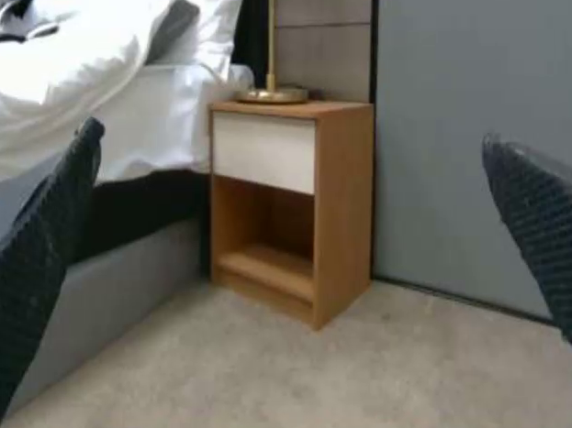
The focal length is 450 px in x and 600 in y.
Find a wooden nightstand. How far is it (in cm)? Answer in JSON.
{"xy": [292, 165], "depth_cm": 112.7}
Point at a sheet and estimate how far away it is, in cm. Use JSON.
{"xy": [157, 119], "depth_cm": 113.1}
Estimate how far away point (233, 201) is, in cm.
140.2
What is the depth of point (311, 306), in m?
1.15
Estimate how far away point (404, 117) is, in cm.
129.9
